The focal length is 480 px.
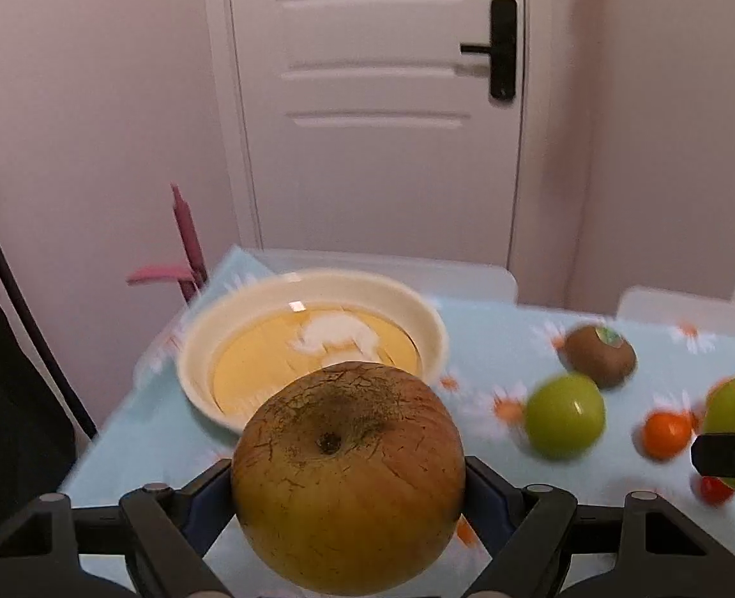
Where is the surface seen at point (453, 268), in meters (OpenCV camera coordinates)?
(0.078, -0.029, 0.434)

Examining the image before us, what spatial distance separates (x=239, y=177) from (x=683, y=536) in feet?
4.70

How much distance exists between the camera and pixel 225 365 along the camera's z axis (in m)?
0.37

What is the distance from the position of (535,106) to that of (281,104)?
26.64 inches

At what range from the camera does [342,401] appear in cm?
12.5

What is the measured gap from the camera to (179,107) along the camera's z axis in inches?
41.83

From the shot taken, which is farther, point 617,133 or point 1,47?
point 617,133

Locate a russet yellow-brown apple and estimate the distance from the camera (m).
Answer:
(349, 478), 0.107 m

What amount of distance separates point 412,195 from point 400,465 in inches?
49.18

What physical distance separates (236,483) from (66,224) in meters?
0.84

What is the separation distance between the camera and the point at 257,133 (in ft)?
4.25

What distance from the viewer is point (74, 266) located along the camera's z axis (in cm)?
78.1

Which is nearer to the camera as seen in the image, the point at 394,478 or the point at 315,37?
the point at 394,478

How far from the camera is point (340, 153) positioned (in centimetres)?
128.7

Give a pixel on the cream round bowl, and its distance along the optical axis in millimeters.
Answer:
(202, 357), 359 millimeters

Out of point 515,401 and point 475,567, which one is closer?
point 475,567

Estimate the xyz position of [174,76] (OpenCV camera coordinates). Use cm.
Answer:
(-46.3, -56.3, 102.1)

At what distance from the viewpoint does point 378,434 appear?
0.12 meters

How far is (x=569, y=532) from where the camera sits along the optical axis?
0.08 meters
